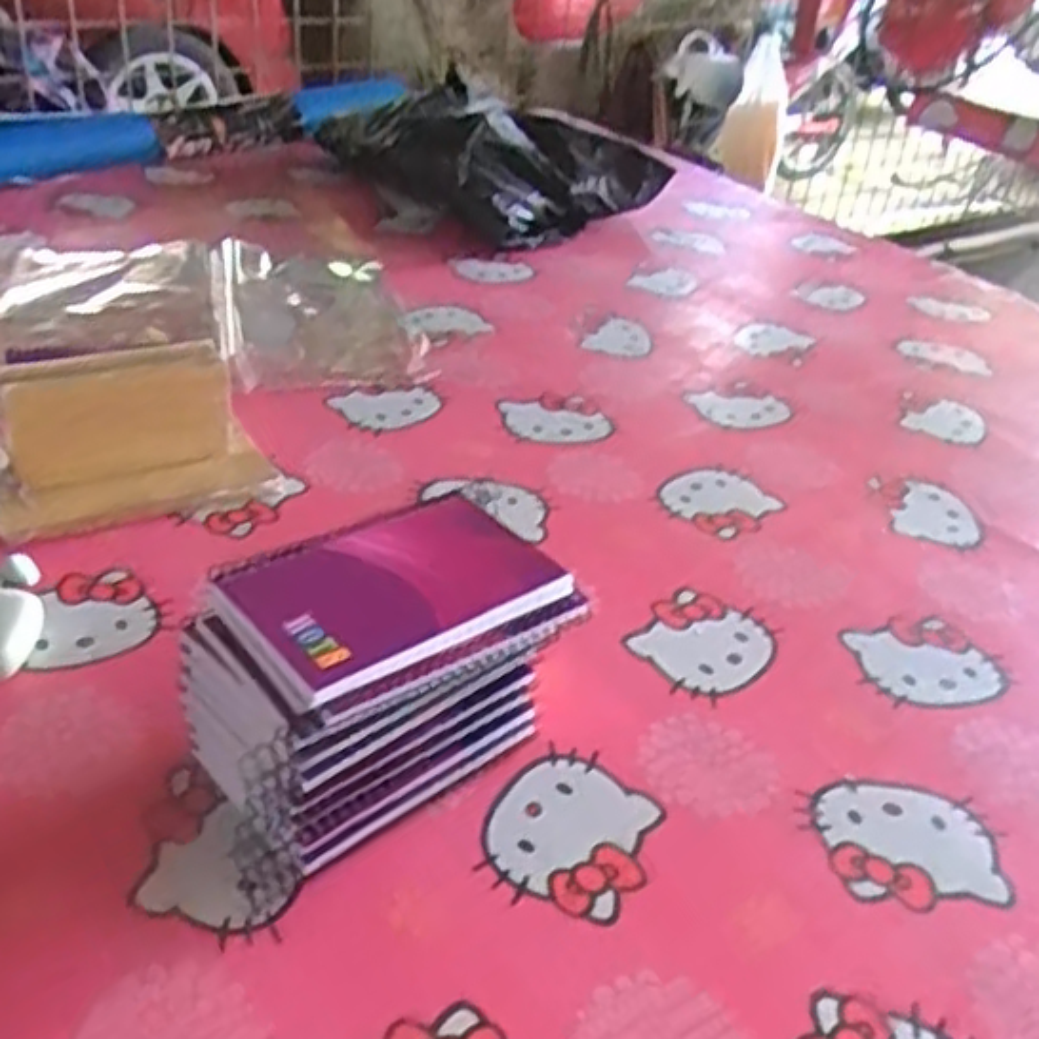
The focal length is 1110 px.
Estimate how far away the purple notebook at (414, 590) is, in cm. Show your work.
Edge pixels: (252, 658), (525, 540)
Physical size ~ 12.7 cm
Size in pixels = sqrt((525 - 252)**2 + (658 - 540)**2) = 297 px
Depth = focal length * physical size / size in pixels = 1110 * 12.7 / 297 = 47.5 cm
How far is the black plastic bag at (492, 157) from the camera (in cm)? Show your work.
Edge pixels: (315, 130), (671, 176)
Physical size ~ 39.3 cm
Size in pixels = sqrt((671 - 315)**2 + (176 - 130)**2) = 359 px
Depth = focal length * physical size / size in pixels = 1110 * 39.3 / 359 = 121.5 cm
